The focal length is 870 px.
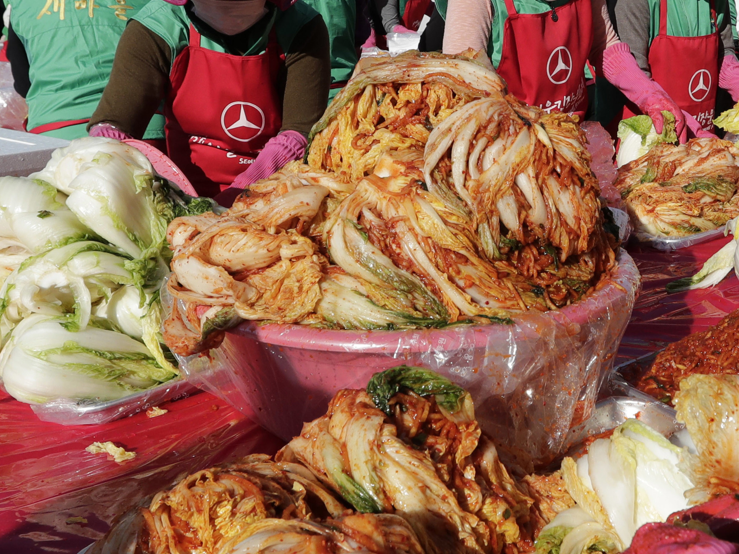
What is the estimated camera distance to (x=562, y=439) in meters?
2.24

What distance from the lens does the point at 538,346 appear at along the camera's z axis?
6.69 ft

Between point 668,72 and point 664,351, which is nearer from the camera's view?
point 664,351

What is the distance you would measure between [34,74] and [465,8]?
9.43 ft

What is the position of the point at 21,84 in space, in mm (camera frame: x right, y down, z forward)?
(-2392, -1331, 6588)

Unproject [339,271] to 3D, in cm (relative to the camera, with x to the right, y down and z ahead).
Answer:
(-7, -1, 225)

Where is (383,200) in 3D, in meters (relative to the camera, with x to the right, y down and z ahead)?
(0.04, -0.19, 2.25)

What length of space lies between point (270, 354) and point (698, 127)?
13.9 ft

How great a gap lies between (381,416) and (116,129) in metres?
2.98

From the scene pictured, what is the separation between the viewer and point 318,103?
4.84 metres

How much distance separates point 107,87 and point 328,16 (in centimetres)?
320

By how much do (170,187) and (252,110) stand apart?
5.36 ft

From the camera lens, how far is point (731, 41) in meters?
6.59

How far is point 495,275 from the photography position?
7.08 feet

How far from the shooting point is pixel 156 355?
2.90 meters

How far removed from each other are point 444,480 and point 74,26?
4863 millimetres

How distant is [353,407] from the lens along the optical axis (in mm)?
1814

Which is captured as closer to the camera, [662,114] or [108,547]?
[108,547]

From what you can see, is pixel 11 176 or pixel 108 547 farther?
pixel 11 176

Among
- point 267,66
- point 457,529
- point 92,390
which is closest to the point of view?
point 457,529

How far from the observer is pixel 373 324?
2.14 metres

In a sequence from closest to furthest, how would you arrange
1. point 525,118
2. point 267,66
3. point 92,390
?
1. point 525,118
2. point 92,390
3. point 267,66

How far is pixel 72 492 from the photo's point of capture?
2358mm
